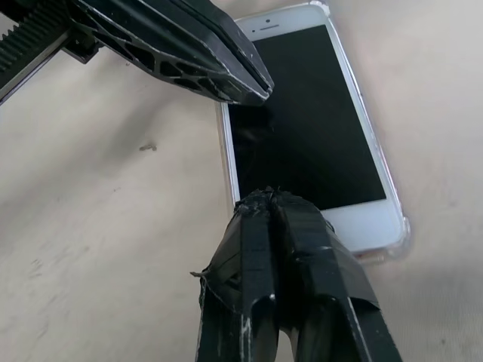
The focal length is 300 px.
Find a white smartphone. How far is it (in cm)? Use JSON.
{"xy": [307, 143], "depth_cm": 11.6}
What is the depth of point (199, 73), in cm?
9.7
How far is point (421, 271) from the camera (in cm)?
9.7
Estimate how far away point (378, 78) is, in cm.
12.4
